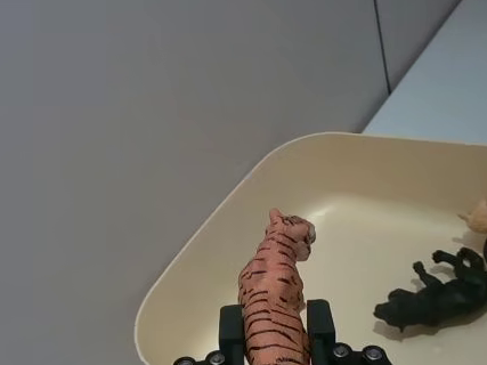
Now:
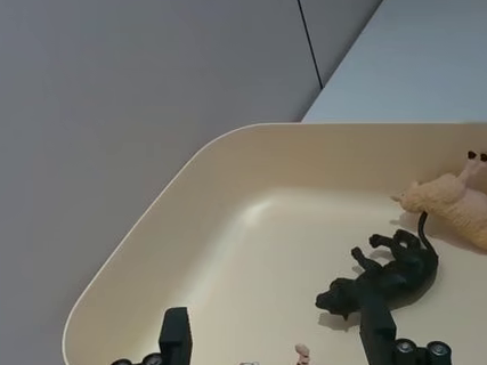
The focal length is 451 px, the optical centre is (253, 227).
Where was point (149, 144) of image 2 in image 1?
[226, 147]
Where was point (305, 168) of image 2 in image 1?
[372, 178]
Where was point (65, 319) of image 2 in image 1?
[140, 308]
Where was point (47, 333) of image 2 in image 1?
[124, 319]
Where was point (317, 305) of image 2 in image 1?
[375, 314]
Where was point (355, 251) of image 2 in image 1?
[417, 265]
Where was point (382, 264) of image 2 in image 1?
[443, 281]
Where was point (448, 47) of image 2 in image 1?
out of view
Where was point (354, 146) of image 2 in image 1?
[425, 163]
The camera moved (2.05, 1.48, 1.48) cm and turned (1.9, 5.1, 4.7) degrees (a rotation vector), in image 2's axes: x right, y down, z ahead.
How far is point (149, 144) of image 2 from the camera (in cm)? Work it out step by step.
In image 1: (226, 147)
Lens distortion: small
Without the rotation = (226, 147) rotated by (-1.9, -5.1, -4.7) degrees = (180, 166)
Parallax in x = 180 − 149 = 31 px
Pixels from centre = 180 − 253 = -73 px
Depth = (focal length × move right − pixels from centre × move ahead) / parallax = (451 × 2.05 − (-73) × 1.48) / 31 = (924.55 − (-108.04)) / 31 = 1032.59 / 31 = 33.3 cm
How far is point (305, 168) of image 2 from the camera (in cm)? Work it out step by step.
In image 1: (372, 178)
Lens distortion: small
Without the rotation = (372, 178) rotated by (-1.9, -5.1, -4.7) degrees = (326, 186)
Parallax in x = 326 − 305 = 21 px
Pixels from centre = 326 − 253 = 73 px
Depth = (focal length × move right − pixels from centre × move ahead) / parallax = (451 × 2.05 − 73 × 1.48) / 21 = (924.55 − 108.04) / 21 = 816.51 / 21 = 38.9 cm
